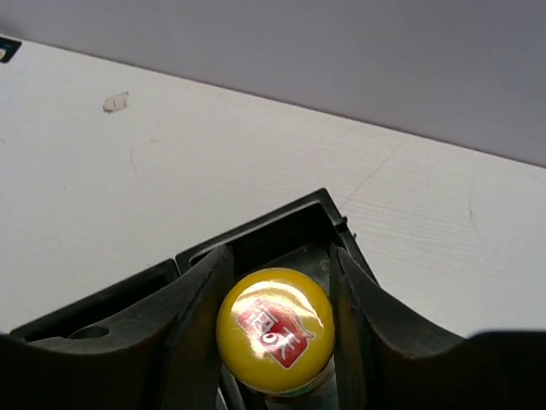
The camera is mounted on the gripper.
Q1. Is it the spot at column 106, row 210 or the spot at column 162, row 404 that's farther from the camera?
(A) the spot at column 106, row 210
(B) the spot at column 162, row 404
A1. A

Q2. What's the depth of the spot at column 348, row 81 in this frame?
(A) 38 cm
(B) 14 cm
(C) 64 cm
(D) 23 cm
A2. A

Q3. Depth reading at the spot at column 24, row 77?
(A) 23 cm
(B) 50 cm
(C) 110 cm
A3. B

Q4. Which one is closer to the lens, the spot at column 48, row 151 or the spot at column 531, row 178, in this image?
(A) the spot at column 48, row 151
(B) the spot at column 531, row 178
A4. B

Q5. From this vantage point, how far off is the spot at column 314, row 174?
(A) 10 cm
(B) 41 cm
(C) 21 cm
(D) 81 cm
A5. B

